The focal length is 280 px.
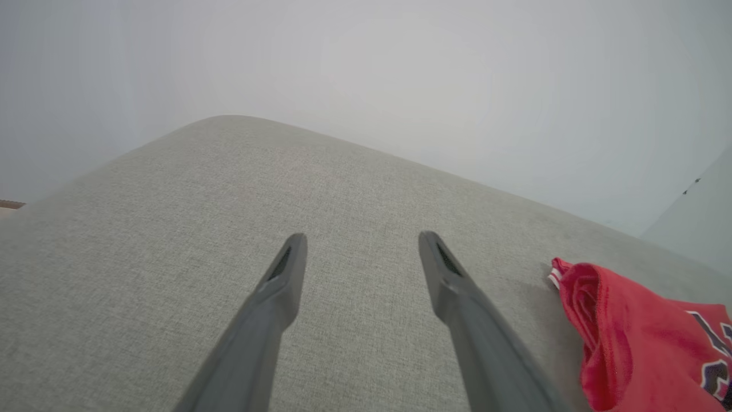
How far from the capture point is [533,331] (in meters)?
0.236

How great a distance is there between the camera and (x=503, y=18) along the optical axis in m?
0.514

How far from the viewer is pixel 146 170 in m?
0.309

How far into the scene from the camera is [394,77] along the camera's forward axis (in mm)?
594

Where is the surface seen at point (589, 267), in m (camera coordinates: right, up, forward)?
(0.181, -0.058, 0.220)

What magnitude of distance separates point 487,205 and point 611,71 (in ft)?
1.400

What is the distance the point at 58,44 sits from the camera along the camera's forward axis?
56.2cm

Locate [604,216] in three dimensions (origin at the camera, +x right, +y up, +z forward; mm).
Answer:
(610, -53, 697)

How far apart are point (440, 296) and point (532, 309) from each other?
0.763 ft

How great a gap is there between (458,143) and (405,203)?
36.6 centimetres

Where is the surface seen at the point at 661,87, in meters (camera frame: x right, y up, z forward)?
(0.601, 0.219, 0.537)

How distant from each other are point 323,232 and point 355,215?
45 mm

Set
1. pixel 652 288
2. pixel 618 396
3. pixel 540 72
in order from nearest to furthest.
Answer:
pixel 618 396
pixel 652 288
pixel 540 72

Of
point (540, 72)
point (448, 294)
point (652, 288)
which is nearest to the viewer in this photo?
point (448, 294)

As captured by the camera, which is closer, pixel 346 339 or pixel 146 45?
pixel 346 339

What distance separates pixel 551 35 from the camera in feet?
1.697

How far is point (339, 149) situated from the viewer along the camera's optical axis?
0.454 m

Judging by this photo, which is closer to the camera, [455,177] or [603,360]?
[603,360]

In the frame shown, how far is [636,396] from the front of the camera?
178 millimetres

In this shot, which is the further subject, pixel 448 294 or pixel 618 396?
pixel 618 396

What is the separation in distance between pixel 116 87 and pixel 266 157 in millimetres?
627

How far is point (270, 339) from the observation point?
0.068m

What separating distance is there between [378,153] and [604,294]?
1.133ft
